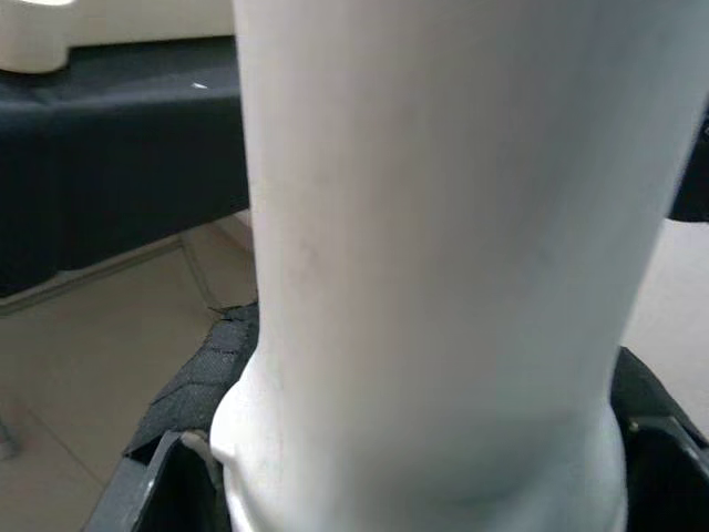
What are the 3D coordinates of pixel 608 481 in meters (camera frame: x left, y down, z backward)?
(-0.035, 0.030, -0.061)

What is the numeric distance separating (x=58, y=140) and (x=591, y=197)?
24.0cm

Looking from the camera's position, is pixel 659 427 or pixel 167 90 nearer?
pixel 659 427

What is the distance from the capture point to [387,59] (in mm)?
40

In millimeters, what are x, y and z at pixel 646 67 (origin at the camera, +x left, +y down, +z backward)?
(-26, -18, -39)

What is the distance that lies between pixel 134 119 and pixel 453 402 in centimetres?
24.0

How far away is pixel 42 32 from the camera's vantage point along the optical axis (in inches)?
8.04

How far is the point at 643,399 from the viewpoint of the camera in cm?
6.5

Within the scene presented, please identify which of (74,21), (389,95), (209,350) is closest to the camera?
(389,95)

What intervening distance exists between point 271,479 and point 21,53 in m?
0.239

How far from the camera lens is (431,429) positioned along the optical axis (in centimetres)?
5.6

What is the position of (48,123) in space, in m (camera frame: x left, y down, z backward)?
(0.140, -0.065, -0.203)

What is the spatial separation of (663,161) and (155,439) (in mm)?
70

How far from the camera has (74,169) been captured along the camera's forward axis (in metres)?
0.227

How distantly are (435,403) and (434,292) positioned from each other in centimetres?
1.5

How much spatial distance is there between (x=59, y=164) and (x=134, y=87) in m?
0.058

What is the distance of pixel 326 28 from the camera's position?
41mm

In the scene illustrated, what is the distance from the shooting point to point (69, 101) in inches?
8.35

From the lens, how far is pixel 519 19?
3.8 cm

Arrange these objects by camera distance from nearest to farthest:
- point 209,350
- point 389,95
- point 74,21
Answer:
point 389,95, point 209,350, point 74,21

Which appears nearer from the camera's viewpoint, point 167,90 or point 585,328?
point 585,328

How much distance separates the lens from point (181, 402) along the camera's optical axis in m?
0.065
